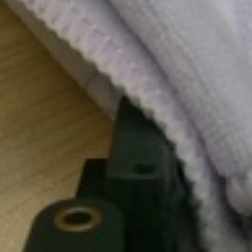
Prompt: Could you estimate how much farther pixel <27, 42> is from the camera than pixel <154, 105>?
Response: 4.2 centimetres

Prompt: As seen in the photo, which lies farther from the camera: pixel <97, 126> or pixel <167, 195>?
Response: Pixel <97, 126>

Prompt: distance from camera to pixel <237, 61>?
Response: 8.6 centimetres

